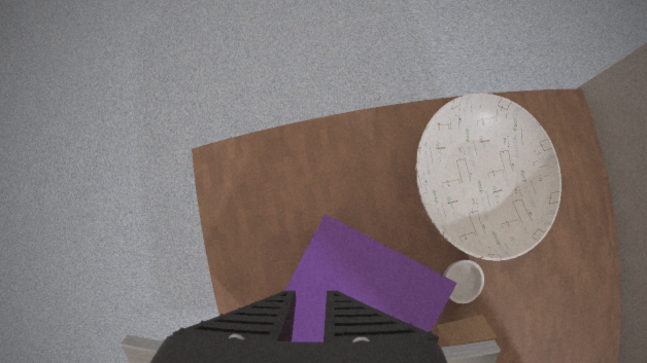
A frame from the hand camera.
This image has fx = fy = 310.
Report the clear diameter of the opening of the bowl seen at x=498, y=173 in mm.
211
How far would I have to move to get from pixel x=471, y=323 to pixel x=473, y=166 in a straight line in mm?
211
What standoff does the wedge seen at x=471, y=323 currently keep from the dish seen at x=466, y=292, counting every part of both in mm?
6
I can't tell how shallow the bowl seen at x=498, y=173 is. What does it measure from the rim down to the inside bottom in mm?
49
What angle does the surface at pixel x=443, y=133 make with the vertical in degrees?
54
